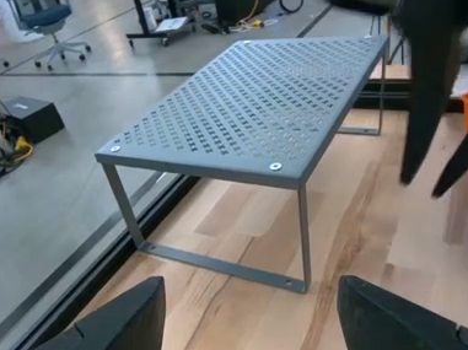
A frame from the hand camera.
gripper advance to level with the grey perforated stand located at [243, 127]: 0.29m
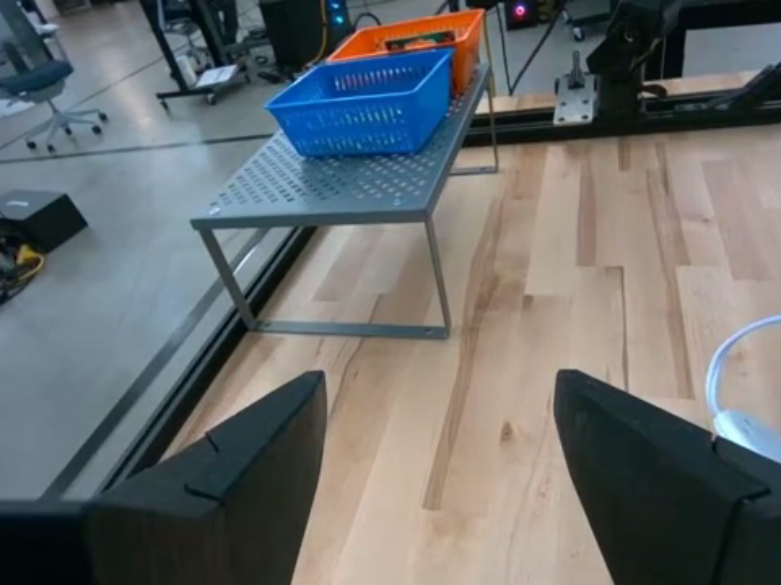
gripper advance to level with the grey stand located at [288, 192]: 0.36m
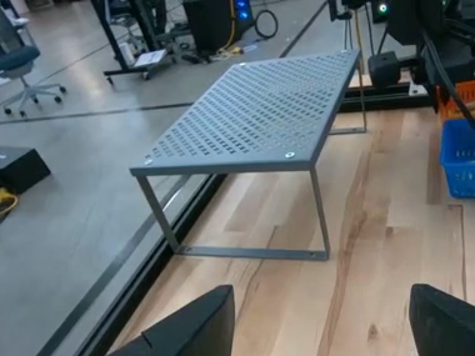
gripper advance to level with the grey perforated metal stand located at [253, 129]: 0.38m
